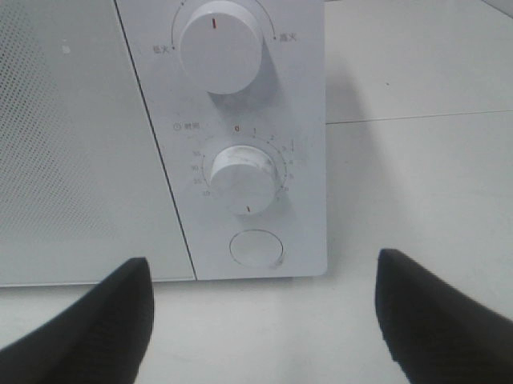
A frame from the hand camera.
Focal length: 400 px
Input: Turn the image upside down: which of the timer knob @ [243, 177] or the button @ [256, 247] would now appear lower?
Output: The timer knob.
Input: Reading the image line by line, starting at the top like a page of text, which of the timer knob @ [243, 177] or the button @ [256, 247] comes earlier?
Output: The timer knob.
